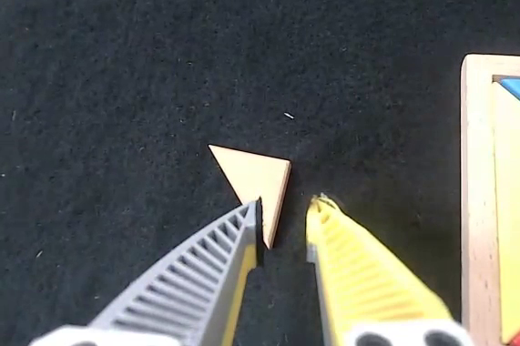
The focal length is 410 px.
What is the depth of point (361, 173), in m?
0.16
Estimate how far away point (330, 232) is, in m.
0.12
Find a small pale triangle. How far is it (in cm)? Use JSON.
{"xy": [255, 180], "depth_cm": 16.3}
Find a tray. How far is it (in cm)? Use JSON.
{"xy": [473, 198], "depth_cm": 15.2}
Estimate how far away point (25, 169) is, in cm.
18.9
